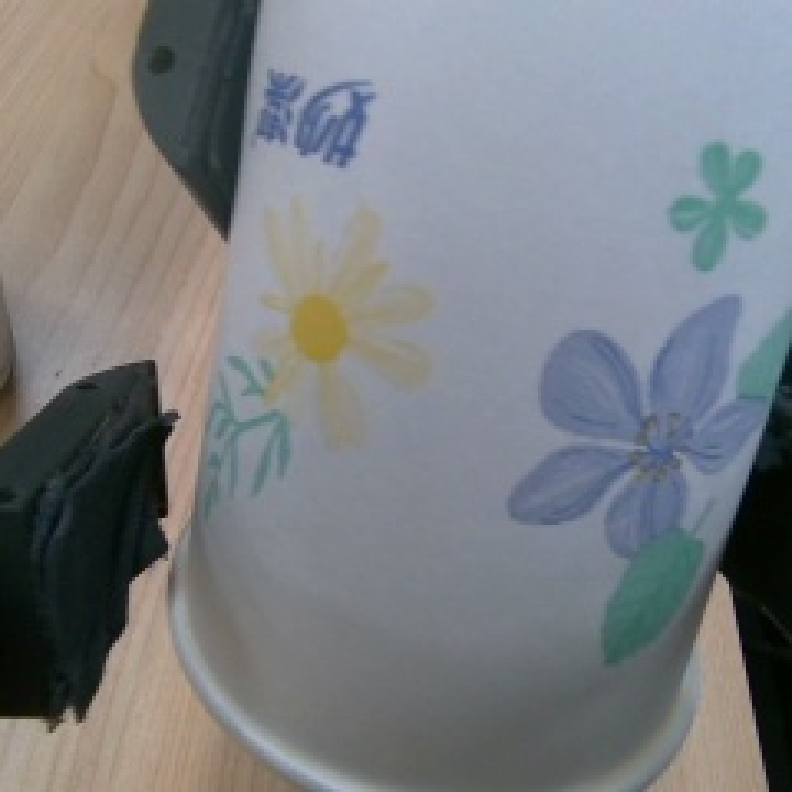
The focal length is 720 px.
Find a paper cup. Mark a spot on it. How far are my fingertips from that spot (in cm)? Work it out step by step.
Where the fingertips would meet: at (417, 443), depth ≈ 11.4 cm
Paper cup: at (539, 173), depth ≈ 5.3 cm
Forward = object depth - fingertip depth = 5.3 - 11.4 = -6.1 cm
Right of the fingertips ≈ 0.4 cm
Down from the fingertips ≈ -2.4 cm
Distance = √(forward² + right² + down²) = √((-6.1)² + 0.4² + (-2.4)²) = 6.6 cm
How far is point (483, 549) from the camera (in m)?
0.06
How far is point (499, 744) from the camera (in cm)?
8.4
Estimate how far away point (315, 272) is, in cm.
6.2
